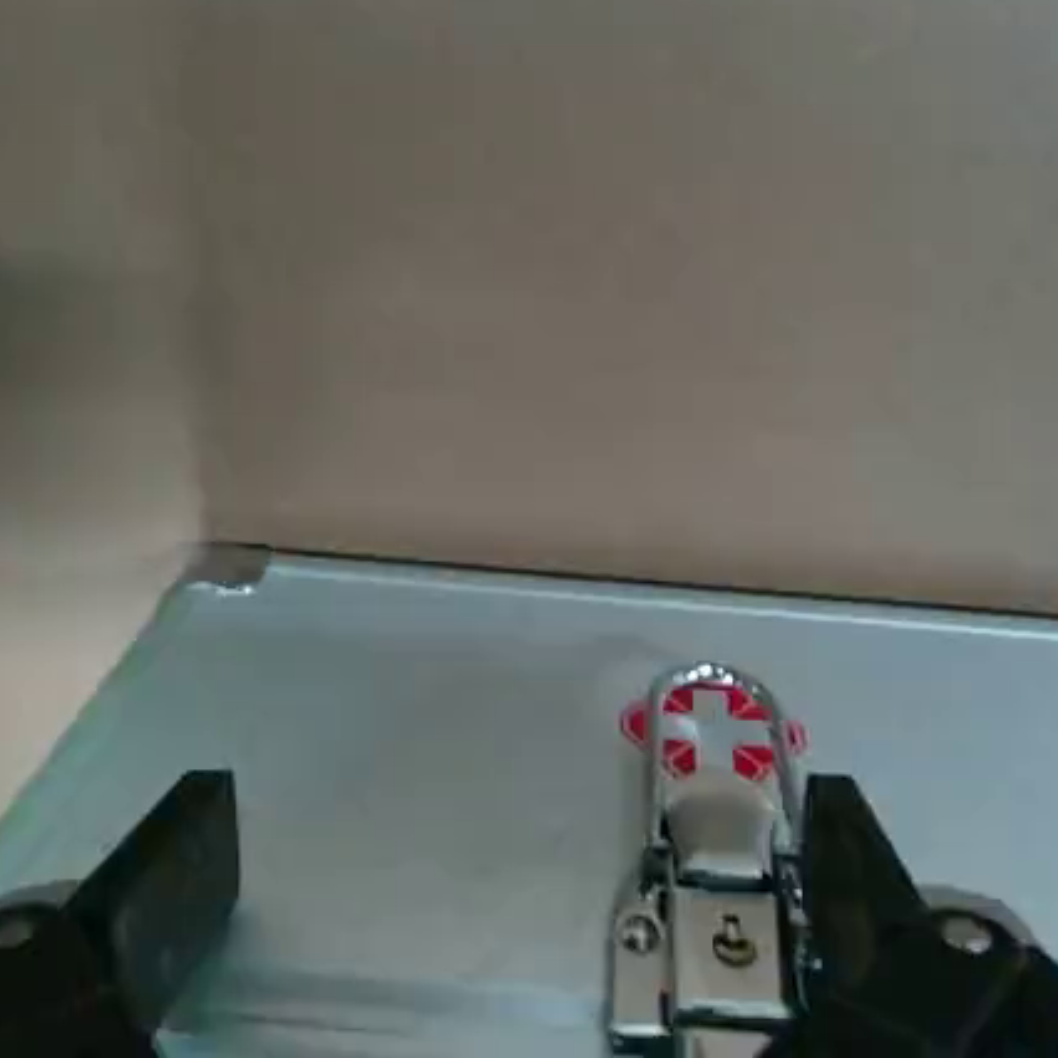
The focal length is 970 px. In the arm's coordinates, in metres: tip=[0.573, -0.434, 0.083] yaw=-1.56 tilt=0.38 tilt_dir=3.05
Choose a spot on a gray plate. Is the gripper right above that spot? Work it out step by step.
Gray plate: at (411, 721)
Spot straight below the gripper: (563, 513)
Error right in the picture: about -0.026 m
Error up in the picture: about -0.012 m
Picture right, in the arm's axes = (cos(yaw), sin(yaw)) = (cos(-1.56), sin(-1.56)) = (0.011, -1.000)
Picture up, in the arm's axes = (-sin(yaw), cos(yaw)) = (1.000, 0.011)
Move = error right * picture right + error up * picture up = -0.026 * (0.011, -1.000) + (-0.012) * (1.000, 0.011) = (-0.012, 0.026) m
Target = tip + move = (0.573, -0.434) + (-0.012, 0.026) = (0.561, -0.408) m
Distance to move = sqrt((-0.012)^2 + 0.026^2) = 0.029 m
Lined up (within 0.02 m)? 0.029 >= 0.02, so no
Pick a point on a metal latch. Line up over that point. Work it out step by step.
Metal latch: at (709, 922)
Spot straight below the gripper: (563, 513)
Error right in the picture: about 0.028 m
Error up in the picture: about -0.003 m
Picture right, in the arm's axes = (cos(yaw), sin(yaw)) = (cos(-1.56), sin(-1.56)) = (0.011, -1.000)
Picture up, in the arm's axes = (-sin(yaw), cos(yaw)) = (1.000, 0.011)
Move = error right * picture right + error up * picture up = 0.028 * (0.011, -1.000) + (-0.003) * (1.000, 0.011) = (-0.003, -0.028) m
Target = tip + move = (0.573, -0.434) + (-0.003, -0.028) = (0.570, -0.462) m
Distance to move = sqrt((-0.003)^2 + (-0.028)^2) = 0.028 m
Lined up before moving (within 0.02 m)? 0.028 >= 0.02, so no
